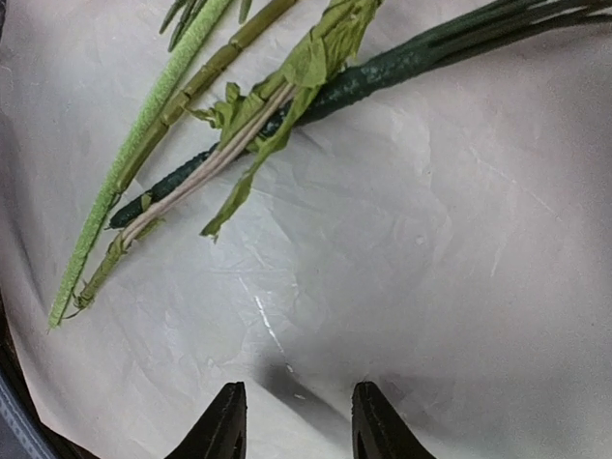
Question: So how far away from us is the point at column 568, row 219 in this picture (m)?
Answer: ~0.075 meters

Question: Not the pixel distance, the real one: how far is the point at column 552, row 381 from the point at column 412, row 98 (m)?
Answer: ~0.101 meters

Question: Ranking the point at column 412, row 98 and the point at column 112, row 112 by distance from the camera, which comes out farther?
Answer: The point at column 112, row 112

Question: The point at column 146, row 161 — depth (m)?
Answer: ~0.109 meters

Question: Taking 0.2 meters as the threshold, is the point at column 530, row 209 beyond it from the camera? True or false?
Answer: False

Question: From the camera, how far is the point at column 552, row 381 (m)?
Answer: ~0.080 meters

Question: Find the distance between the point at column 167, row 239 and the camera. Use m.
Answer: ~0.110 meters

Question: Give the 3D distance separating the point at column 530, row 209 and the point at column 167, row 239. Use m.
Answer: ~0.117 meters

